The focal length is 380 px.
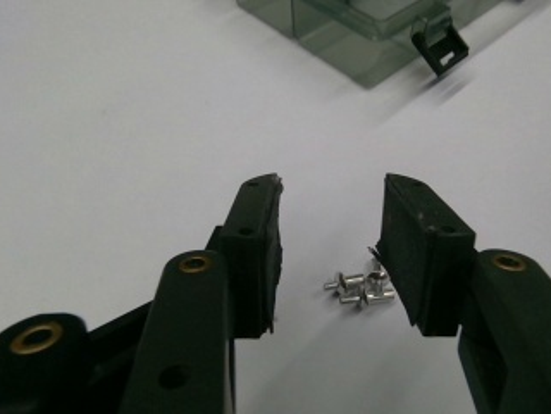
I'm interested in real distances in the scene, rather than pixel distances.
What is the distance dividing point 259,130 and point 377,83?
0.074 m

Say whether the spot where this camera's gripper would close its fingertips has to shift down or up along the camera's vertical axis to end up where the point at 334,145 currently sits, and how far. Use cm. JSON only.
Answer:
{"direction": "up", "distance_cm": 3.3}

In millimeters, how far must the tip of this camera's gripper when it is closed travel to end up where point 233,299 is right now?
46

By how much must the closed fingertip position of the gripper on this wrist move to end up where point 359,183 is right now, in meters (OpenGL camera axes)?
(0.019, 0.013, -0.062)

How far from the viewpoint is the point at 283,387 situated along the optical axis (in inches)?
5.06

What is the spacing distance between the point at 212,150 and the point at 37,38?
163 millimetres

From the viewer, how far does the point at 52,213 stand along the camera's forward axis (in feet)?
0.583

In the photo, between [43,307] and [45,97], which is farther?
[45,97]

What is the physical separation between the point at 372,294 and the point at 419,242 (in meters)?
0.069

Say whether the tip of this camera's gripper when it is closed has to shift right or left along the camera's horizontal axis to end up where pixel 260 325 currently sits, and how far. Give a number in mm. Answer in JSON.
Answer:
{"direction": "left", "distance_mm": 23}

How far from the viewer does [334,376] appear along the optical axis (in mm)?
128

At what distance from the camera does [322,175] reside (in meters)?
0.177

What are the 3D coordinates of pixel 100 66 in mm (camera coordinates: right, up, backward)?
(-106, 86, -237)

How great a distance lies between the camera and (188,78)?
0.736ft

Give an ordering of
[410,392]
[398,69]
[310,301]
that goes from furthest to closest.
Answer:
[398,69]
[310,301]
[410,392]

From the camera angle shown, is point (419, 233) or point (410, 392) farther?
point (410, 392)

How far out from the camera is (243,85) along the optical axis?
0.217 m

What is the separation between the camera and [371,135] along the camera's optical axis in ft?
0.617

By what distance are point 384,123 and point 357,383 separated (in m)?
0.127

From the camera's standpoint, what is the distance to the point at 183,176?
0.601 ft

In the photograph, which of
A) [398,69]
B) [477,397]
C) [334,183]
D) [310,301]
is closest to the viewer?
[477,397]

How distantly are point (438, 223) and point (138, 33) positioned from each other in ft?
0.806

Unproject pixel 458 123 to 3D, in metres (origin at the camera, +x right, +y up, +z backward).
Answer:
(0.096, 0.044, -0.188)

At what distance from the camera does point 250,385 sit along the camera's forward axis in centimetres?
13.0

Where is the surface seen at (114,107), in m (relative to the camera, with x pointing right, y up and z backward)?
(-0.088, 0.055, -0.215)

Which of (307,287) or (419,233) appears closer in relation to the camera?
(419,233)

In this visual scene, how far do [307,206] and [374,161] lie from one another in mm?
42
